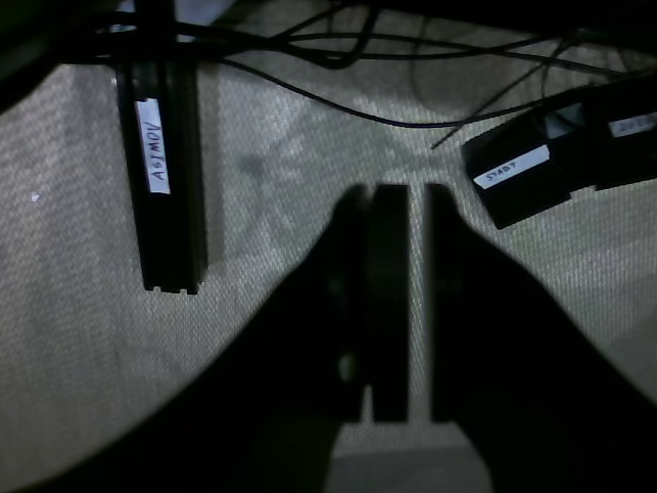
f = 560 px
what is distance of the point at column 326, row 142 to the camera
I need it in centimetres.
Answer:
Roughly 52.4cm.
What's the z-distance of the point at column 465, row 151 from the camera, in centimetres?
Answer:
About 51.7cm.
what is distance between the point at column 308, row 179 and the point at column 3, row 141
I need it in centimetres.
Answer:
Somewhere around 25.6cm.
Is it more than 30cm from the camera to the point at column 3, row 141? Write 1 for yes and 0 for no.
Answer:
1
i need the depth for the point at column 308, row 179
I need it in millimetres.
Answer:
I'd say 544mm.
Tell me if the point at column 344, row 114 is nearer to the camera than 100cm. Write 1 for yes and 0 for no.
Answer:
1
